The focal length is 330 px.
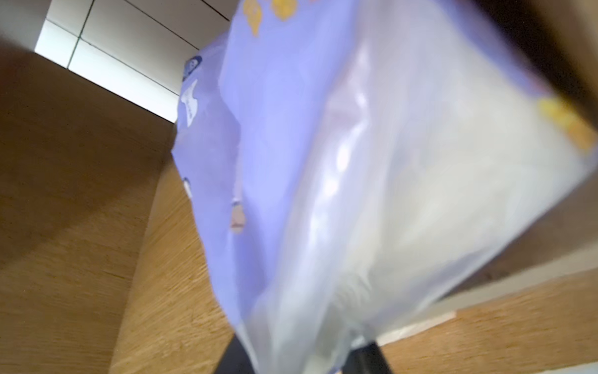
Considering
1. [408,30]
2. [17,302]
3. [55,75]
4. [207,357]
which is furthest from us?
[55,75]

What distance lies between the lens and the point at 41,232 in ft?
0.863

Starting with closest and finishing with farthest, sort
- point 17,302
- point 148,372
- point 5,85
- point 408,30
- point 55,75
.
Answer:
point 408,30 < point 148,372 < point 17,302 < point 5,85 < point 55,75

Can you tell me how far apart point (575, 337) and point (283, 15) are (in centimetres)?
21.6

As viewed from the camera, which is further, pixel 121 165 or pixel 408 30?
pixel 121 165

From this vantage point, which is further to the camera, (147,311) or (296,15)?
(147,311)

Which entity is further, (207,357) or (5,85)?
(5,85)

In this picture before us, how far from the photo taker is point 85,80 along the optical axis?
315 mm

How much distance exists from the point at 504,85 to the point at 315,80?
0.029 metres

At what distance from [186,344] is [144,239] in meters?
0.145

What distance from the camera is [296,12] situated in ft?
0.187

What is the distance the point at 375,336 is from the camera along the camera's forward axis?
0.069 meters

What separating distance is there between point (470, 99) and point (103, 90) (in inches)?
14.20

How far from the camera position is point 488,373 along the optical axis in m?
0.207

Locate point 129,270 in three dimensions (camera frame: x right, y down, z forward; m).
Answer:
(-0.143, 0.064, 0.295)

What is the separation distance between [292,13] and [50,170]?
0.301 m

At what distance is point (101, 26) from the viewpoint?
1.264ft

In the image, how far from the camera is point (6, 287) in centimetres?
24.2

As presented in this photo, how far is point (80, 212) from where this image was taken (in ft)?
0.932

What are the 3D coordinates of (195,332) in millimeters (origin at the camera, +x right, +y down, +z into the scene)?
(-55, 70, 186)

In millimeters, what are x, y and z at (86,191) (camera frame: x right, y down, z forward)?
(-182, 2, 291)

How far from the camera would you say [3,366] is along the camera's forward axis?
0.762 ft

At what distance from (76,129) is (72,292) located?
13.1 cm
